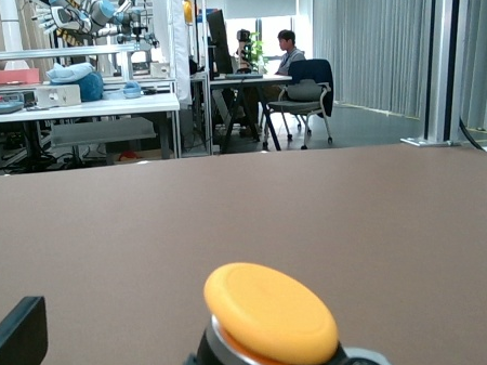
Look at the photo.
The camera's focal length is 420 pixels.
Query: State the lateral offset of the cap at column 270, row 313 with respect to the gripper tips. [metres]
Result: right by 0.031
